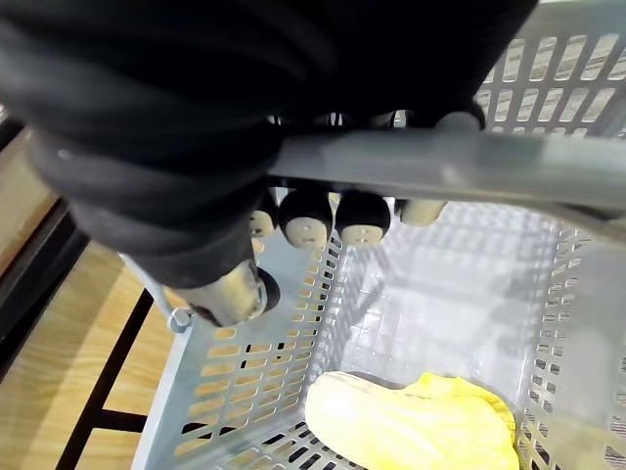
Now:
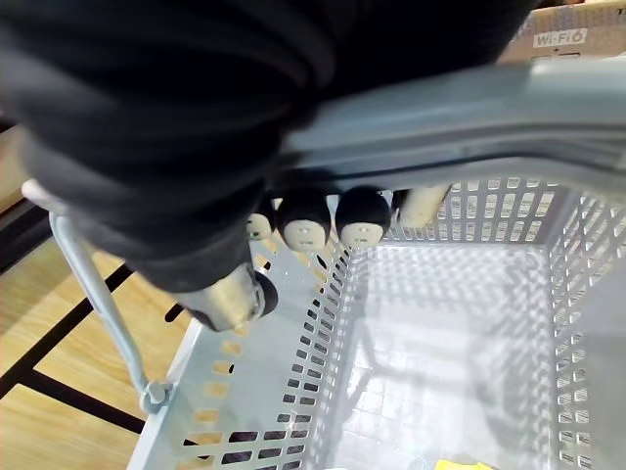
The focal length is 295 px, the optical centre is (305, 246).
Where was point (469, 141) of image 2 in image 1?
moved
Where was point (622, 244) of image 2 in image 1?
out of view
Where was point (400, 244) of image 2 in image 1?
hidden
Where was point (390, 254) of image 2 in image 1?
hidden
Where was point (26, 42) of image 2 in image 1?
on the gripper
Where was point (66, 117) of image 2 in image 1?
on the gripper
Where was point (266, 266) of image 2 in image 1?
hidden
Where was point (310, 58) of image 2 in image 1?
on the gripper
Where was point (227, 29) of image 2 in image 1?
on the gripper
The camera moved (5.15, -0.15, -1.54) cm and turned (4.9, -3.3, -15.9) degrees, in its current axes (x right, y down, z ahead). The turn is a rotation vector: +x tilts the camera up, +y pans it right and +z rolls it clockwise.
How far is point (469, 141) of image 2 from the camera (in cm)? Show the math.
In image 1: it moved, so can't triangulate
Depth ≈ 6.0 cm
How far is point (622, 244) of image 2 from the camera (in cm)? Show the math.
In image 1: out of view, so can't triangulate
Depth ≈ 18.7 cm
